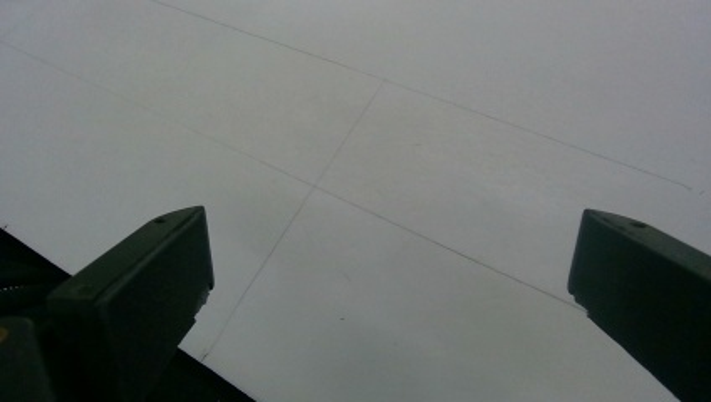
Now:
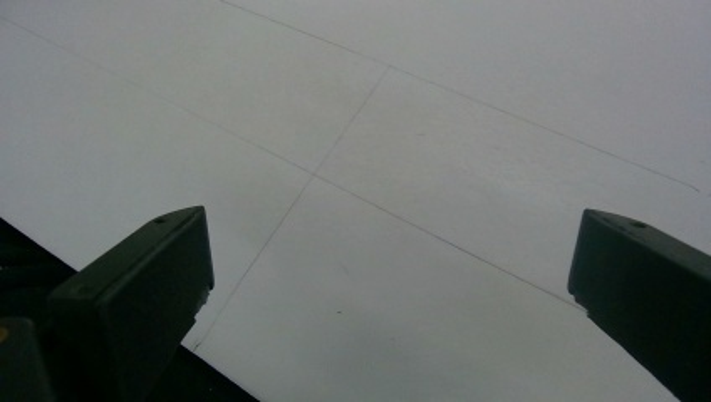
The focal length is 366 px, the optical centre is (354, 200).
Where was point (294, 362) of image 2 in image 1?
[299, 369]
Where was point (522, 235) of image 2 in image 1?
[519, 238]
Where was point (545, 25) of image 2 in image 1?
[534, 36]
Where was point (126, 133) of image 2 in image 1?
[134, 152]
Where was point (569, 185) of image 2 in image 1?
[563, 188]
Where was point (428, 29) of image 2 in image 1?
[421, 43]
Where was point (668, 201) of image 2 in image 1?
[661, 201]
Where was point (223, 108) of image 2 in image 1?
[226, 125]
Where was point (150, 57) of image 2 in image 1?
[155, 80]
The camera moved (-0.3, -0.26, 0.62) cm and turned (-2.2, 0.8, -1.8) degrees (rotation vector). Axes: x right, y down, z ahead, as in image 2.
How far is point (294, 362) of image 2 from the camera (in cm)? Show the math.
Match in image 1: (299, 369)
Lens distortion: small
With the camera's turn undone = (299, 369) rotated by (2.2, -0.8, 1.8) degrees = (290, 351)
Disparity in y = 351 − 362 = -11 px
Pixels from centre = 351 − 200 = 151 px
Depth = (focal length × move down − pixels from centre × move ahead) ÷ disparity = (366 × (-0.26) − 151 × 0.62) ÷ (-11) = (-95.16 − 93.62) ÷ (-11) = -188.78 ÷ (-11) = 17.2 cm
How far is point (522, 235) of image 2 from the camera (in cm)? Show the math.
Match in image 1: (519, 238)
Lens distortion: small
With the camera's turn undone = (519, 238) rotated by (2.2, -0.8, 1.8) degrees = (511, 229)
Disparity in x = 511 − 522 = -11 px
Pixels from centre = 511 − 354 = 157 px
Depth = (focal length × move right − pixels from centre × move ahead) ÷ disparity = (366 × (-0.3) − 157 × 0.62) ÷ (-11) = (-109.8 − 97.34) ÷ (-11) = -207.14 ÷ (-11) = 18.8 cm
